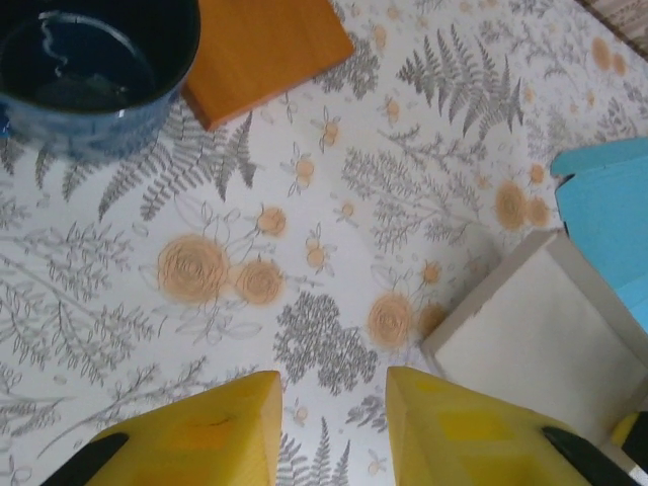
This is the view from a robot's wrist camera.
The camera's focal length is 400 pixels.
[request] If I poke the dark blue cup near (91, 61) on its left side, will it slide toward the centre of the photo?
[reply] Yes.
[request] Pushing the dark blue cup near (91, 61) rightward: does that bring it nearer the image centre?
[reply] Yes.
